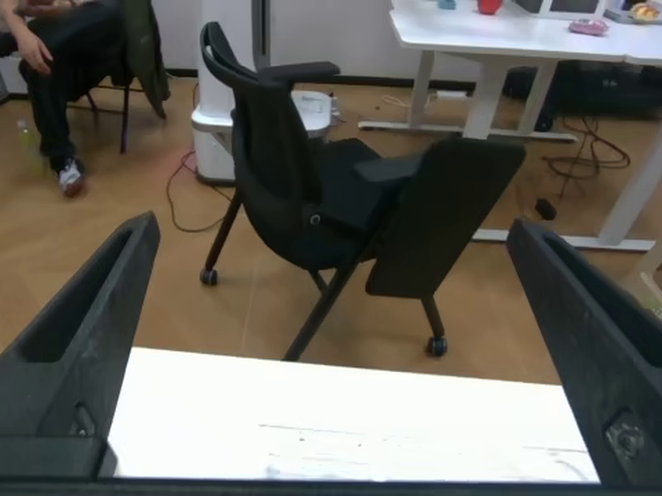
So how far is the black office chair seen at (335,193) from point (102,102)? A rough figure will do.
2.1 m

How far does point (211,441) lie from the point of view of this shot? A rough figure will do.
0.3 m

Work out whether point (102,102) or the black office chair seen at (335,193) is the more distant one.
point (102,102)

Along the viewing direction, how far away is point (259,28)? A rough figure will do.
1.6 m

Which one is farther, camera-wise: point (375,59) or point (32,212)?
point (375,59)

Distance of point (606,65) from the lens? A rough figure will do.
2.7 m

